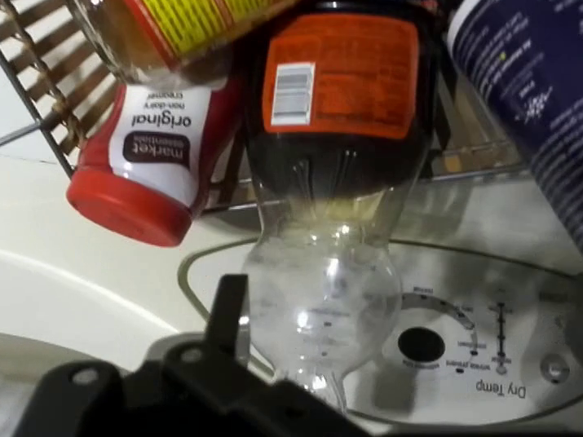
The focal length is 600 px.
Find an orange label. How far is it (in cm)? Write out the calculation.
Position in the image: (342, 55)
Edge pixels: (266, 70), (416, 78)
Apparent size = sqrt((416 - 266)^2 + (78 - 70)^2) = 150 px
Physical size ≈ 7.4 cm
Depth = focal length * physical size / apparent size = 600 * 7.4 / 150 = 29.6 cm
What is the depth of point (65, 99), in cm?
32.6
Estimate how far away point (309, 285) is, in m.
0.297
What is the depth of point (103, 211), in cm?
30.2
